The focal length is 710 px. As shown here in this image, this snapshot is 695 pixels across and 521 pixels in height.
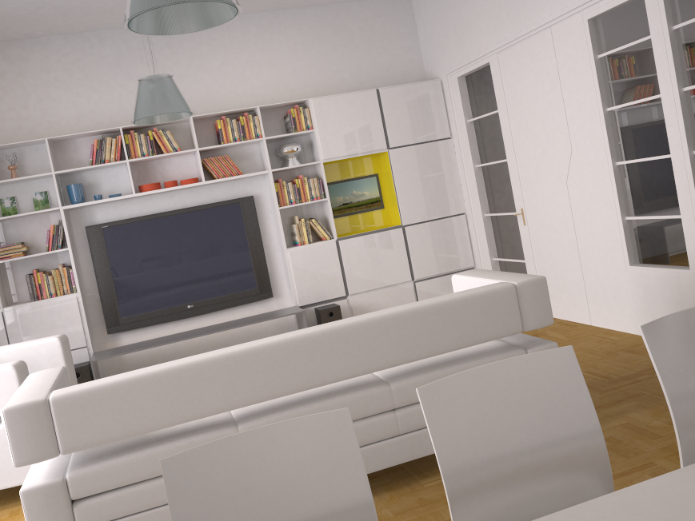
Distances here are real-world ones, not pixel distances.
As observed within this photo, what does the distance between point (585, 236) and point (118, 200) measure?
4.37 meters

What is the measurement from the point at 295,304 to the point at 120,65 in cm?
296

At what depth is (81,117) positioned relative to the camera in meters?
6.91

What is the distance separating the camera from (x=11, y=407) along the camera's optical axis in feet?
9.76

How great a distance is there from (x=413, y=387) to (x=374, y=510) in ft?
5.70

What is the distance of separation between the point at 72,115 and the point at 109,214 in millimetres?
1037

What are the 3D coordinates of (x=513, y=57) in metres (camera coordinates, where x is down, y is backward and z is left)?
(-1.78, -6.15, -1.45)

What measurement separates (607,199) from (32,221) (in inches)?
203

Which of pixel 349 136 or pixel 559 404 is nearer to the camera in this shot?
pixel 559 404

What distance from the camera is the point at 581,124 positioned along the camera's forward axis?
17.9ft

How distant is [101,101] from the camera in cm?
696

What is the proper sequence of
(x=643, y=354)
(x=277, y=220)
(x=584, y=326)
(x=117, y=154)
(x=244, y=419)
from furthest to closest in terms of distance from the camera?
(x=277, y=220) → (x=117, y=154) → (x=584, y=326) → (x=643, y=354) → (x=244, y=419)

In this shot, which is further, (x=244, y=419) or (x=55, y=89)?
(x=55, y=89)

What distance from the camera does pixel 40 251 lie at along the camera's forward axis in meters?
6.78

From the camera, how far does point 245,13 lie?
24.0 feet

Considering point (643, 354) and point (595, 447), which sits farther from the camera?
point (643, 354)

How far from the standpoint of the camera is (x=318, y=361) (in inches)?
131

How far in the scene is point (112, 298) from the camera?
22.6 feet

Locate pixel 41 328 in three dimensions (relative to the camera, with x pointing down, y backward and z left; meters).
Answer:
(0.62, -6.53, 2.81)

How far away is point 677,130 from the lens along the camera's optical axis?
453cm

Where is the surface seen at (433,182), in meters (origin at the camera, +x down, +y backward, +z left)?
(-0.84, -7.57, -0.92)

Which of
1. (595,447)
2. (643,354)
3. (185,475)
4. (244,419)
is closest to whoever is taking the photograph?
(185,475)

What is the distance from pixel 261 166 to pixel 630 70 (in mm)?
3795
